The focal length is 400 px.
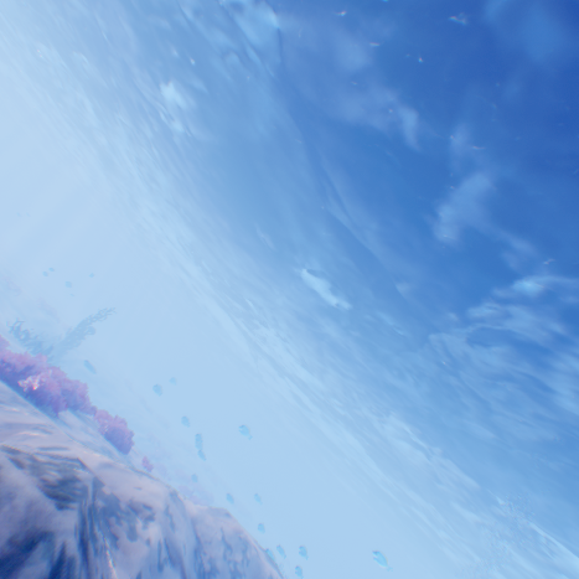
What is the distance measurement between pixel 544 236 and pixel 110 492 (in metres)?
10.4

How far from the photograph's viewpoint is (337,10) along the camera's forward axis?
9.68 metres

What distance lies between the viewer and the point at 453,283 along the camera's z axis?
13.2m

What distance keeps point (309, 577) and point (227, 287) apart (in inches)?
1837

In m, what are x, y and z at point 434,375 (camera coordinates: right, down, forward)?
(6.70, 3.92, 18.38)

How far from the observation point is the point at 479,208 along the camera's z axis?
10515mm

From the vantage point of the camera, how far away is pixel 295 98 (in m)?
12.9

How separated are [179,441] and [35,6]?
135 feet

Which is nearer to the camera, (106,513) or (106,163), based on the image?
(106,513)

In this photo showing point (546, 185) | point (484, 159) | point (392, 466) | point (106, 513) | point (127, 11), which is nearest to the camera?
point (106, 513)

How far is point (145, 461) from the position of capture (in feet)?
45.6

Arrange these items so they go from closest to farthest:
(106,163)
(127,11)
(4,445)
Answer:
(4,445)
(127,11)
(106,163)

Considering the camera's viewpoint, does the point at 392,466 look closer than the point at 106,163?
Yes

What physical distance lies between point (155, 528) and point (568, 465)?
54.6 ft

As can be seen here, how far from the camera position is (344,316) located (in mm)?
21526

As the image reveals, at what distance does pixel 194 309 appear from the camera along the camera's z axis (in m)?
60.4

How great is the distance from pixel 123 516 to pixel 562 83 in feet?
32.3

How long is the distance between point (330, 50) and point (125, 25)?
1266 centimetres

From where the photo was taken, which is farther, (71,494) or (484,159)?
(484,159)

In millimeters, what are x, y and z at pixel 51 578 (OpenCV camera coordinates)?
(-1155, 1398, 1953)

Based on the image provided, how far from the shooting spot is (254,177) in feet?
60.9

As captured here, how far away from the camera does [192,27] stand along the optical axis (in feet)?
47.4

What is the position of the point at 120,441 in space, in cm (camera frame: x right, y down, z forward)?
(-526, 474, 1248)
